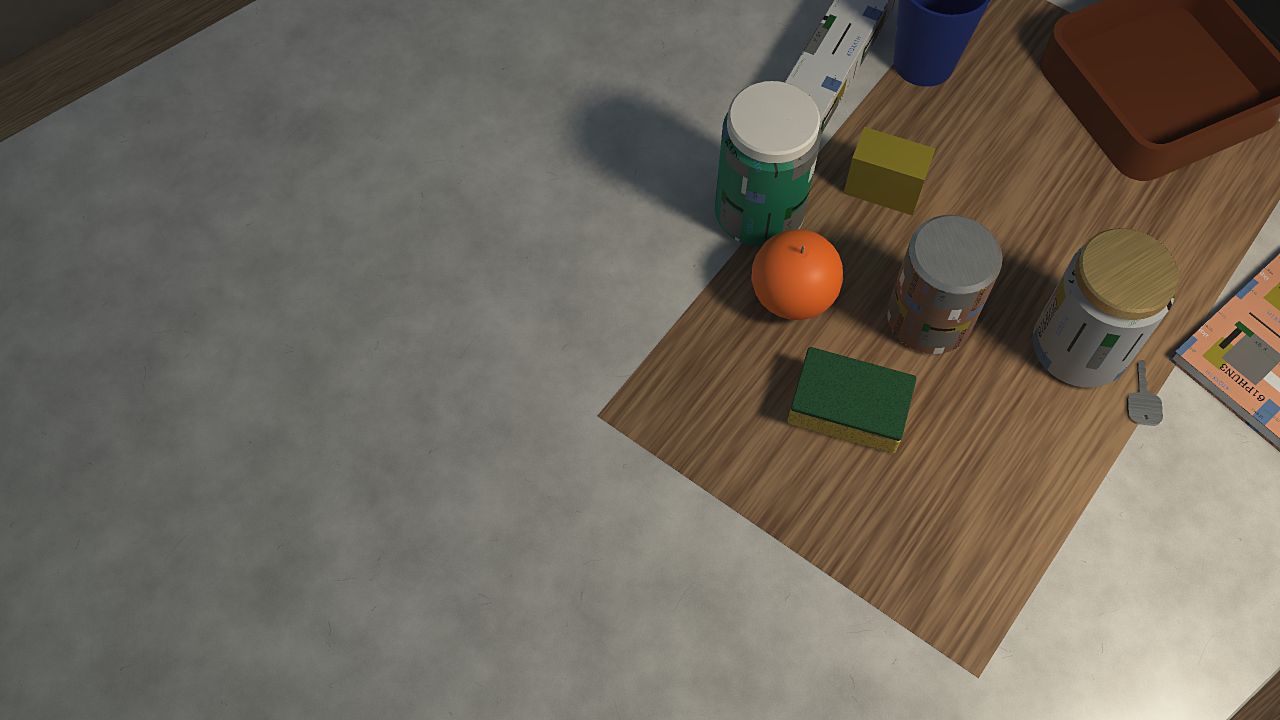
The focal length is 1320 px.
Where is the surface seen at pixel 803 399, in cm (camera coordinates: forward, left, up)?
(107.3, -13.3, -3.2)

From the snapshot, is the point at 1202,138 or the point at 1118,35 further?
the point at 1118,35

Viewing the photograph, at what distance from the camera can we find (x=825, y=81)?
121.7 centimetres

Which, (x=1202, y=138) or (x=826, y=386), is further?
(x=1202, y=138)

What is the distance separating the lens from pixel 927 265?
3.417 feet

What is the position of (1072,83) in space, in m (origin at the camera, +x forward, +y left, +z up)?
(1.232, -0.403, 0.257)

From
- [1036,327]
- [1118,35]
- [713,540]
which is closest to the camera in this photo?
[713,540]

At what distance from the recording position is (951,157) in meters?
1.225

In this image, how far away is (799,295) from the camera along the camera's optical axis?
1091mm

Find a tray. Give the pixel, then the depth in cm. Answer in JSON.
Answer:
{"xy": [1164, 80], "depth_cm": 126.4}

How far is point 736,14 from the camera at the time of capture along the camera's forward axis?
130.3cm

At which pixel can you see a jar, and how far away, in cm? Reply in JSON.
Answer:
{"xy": [766, 161], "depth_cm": 106.5}

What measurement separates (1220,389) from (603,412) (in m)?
0.513

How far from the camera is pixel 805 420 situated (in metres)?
1.082

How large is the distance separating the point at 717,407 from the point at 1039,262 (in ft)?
1.059

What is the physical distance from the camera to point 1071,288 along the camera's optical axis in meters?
1.033

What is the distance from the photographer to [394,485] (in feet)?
3.516

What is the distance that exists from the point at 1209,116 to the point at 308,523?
2.944 feet

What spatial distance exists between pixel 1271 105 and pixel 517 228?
690 mm
